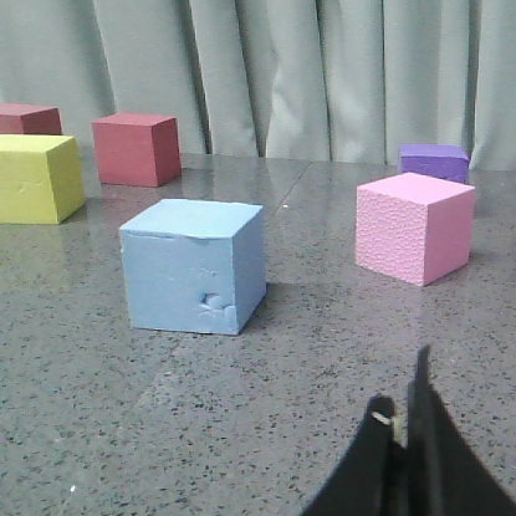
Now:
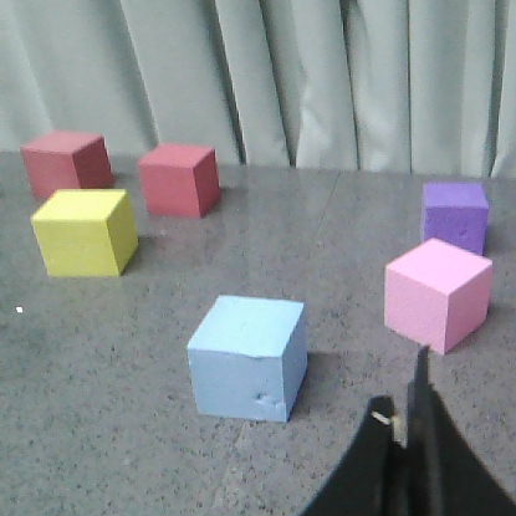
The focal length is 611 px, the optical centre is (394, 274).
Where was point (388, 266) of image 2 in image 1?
[360, 189]
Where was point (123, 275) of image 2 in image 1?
[63, 223]
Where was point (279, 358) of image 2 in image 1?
[229, 240]
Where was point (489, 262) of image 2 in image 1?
[471, 188]
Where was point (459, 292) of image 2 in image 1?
[439, 207]
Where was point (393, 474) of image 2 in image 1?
on the gripper
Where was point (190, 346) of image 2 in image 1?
[124, 230]
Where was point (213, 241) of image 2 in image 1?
hidden
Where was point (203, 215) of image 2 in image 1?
[160, 185]
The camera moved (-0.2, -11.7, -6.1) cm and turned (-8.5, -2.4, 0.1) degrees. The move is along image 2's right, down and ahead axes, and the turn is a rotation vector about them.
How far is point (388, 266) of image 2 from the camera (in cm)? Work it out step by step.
Match in image 1: (360, 189)
Lens distortion: small
Without the rotation = (360, 189) rotated by (8.5, 2.4, -0.1) degrees = (385, 94)
Disparity in y = 94 − 266 = -172 px
Pixels from centre = 94 − 274 = -180 px
Depth = (focal length × move down − pixels from centre × move ahead) / disparity = (611 × (-11.7) − (-180) × (-6.1)) / (-172) = (-7148.7 − 1098) / (-172) = -8246.7 / (-172) = 47.9 cm
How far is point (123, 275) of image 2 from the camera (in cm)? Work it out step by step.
Match in image 1: (63, 223)
Lens distortion: small
Without the rotation = (63, 223) rotated by (8.5, 2.4, -0.1) degrees = (88, 133)
Disparity in y = 133 − 275 = -142 px
Pixels from centre = 133 − 274 = -141 px
Depth = (focal length × move down − pixels from centre × move ahead) / disparity = (611 × (-11.7) − (-141) × (-6.1)) / (-142) = (-7148.7 − 860.1) / (-142) = -8008.8 / (-142) = 56.4 cm
